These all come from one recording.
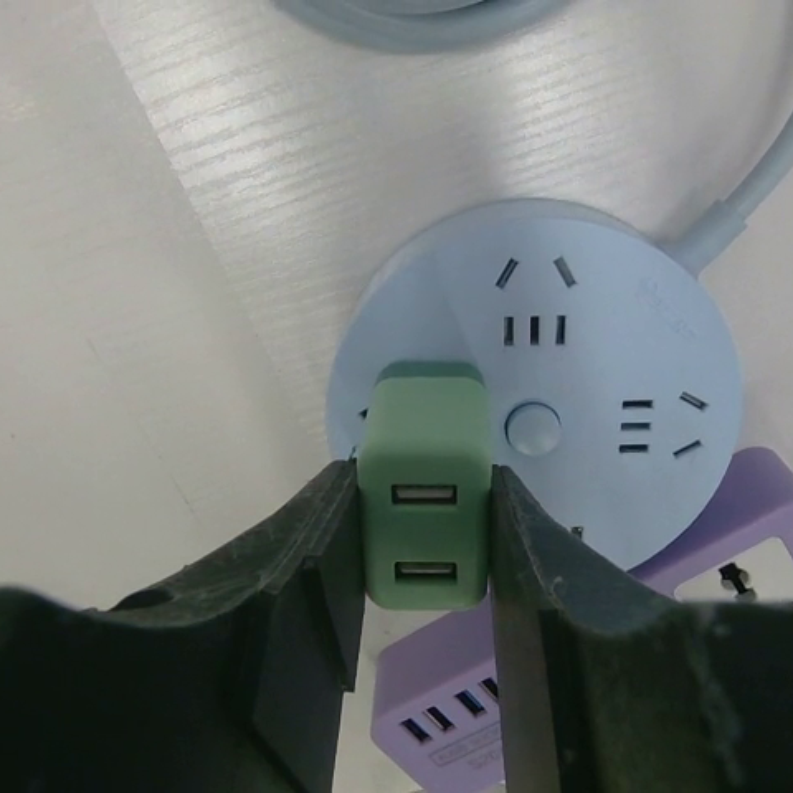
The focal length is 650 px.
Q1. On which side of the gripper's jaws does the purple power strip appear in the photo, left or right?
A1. right

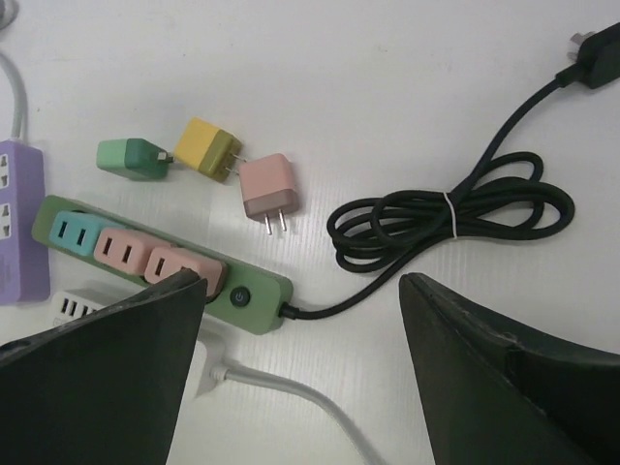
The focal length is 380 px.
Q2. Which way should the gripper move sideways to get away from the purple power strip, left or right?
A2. right

